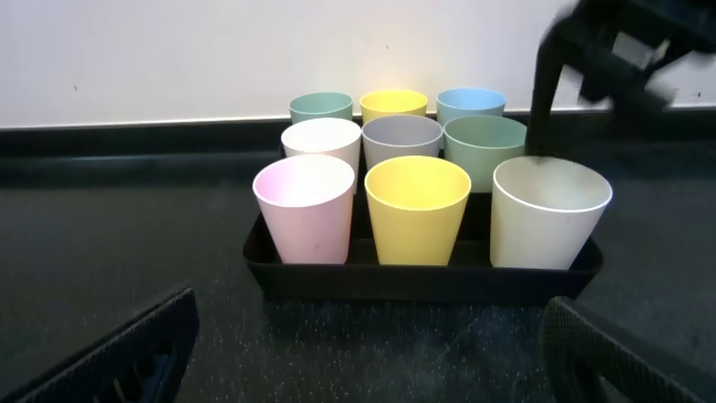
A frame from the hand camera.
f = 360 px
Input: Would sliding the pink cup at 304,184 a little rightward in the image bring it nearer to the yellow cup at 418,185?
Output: Yes.
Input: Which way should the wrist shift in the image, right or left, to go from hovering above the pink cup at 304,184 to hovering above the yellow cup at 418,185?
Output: Right.
